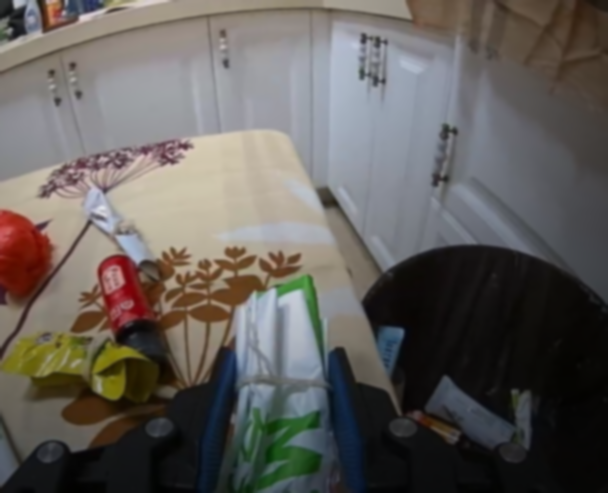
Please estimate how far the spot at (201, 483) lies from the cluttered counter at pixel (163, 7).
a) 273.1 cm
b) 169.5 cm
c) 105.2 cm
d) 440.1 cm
c
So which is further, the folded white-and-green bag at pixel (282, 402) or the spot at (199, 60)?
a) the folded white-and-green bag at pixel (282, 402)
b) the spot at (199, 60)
b
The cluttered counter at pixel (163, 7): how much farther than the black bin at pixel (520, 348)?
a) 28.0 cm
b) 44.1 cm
b
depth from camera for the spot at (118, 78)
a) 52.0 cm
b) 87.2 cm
b
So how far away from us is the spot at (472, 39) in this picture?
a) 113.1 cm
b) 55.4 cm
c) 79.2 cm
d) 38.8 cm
d
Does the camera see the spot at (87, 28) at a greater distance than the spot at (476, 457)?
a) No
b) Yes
b
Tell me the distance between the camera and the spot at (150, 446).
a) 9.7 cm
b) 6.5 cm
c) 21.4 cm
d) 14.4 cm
b
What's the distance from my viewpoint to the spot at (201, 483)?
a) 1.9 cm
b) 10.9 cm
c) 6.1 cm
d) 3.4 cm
c
